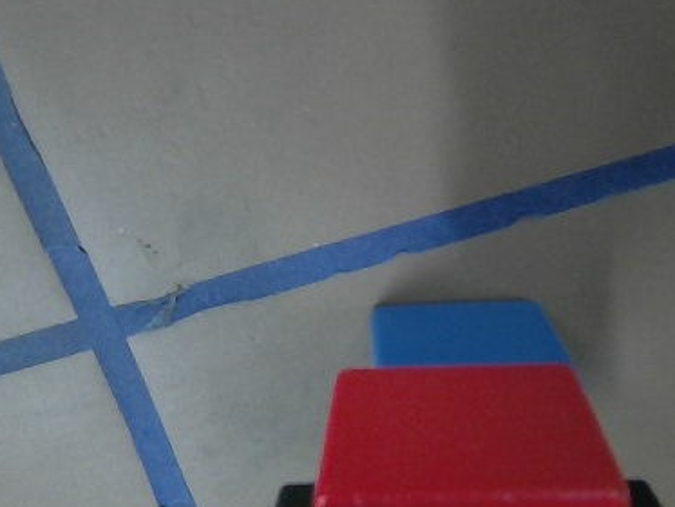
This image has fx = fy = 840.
camera depth of the spot at <484, 256> (m): 0.24
the spot at <131, 361> depth from viewpoint (m): 0.25
Euclidean distance the spot at <342, 469> to the spot at <131, 361> (m): 0.13
range to the spot at <489, 276> (m): 0.24
